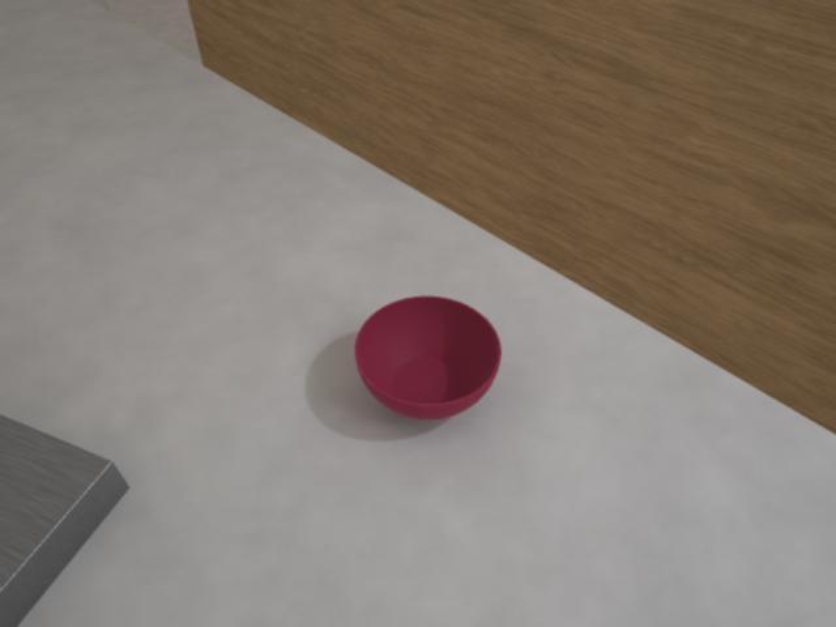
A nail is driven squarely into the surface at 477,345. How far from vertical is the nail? 62°
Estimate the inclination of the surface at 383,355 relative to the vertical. 40°
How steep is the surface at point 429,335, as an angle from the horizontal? 52°
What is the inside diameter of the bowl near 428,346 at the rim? 11.1 centimetres
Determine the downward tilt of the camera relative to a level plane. 45°
